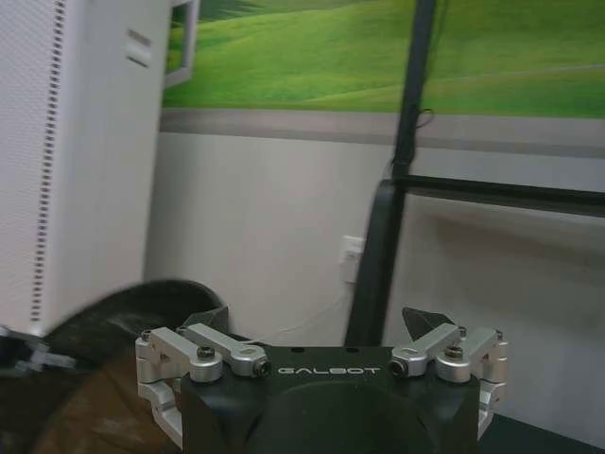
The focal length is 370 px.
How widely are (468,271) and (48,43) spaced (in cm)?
107.5

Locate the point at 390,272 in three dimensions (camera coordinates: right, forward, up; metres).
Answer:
(0.218, 0.868, -0.101)

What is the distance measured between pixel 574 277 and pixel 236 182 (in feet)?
3.04

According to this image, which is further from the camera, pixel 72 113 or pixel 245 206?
pixel 245 206

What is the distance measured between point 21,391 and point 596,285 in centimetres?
102.3

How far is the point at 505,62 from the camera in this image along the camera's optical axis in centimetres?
87.6

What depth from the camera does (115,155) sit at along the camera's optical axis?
914 mm

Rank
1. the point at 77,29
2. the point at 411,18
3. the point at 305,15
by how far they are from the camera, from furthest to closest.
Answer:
the point at 305,15 → the point at 411,18 → the point at 77,29

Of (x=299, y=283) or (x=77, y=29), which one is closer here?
(x=77, y=29)

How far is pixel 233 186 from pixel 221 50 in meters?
0.44

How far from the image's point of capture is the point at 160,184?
1.30 meters

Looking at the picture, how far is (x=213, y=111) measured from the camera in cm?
120.7

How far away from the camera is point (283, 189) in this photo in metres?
1.11

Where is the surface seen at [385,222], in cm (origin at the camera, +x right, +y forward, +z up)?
(17.6, 74.6, 1.5)

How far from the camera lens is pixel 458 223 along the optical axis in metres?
0.92

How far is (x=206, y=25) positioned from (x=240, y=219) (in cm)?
65.4

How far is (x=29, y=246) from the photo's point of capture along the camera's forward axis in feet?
2.68

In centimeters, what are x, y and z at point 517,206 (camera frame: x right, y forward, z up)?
(47.2, 79.0, 5.0)

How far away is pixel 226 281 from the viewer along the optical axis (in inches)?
47.25

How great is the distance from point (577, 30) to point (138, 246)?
1.20 meters

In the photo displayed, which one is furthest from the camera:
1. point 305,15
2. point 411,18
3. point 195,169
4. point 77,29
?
point 195,169

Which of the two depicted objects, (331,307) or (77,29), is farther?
(331,307)

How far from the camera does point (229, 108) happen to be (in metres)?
1.18
